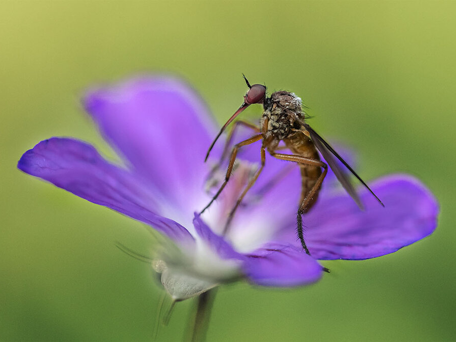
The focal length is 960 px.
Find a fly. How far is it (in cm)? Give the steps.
Position in the image: (297, 142)
Edges: (242, 75), (361, 208)
Size in pixels = √((361 − 242)² + (208 − 75)²) = 178 px
Actual size ≈ 1.2 cm
Distance from the camera = focal length × actual size / size in pixels = 960 × 1.2 / 178 = 6.5 cm
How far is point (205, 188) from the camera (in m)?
0.07
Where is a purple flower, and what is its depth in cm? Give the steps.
Position in the image: (184, 189)
Edges: (42, 141), (430, 232)
Size in pixels = √((430 − 42)² + (232 − 141)²) = 399 px
Actual size ≈ 2.6 cm
Distance from the camera = focal length × actual size / size in pixels = 960 × 2.6 / 399 = 6.3 cm
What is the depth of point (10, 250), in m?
0.07
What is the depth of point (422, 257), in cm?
8.0
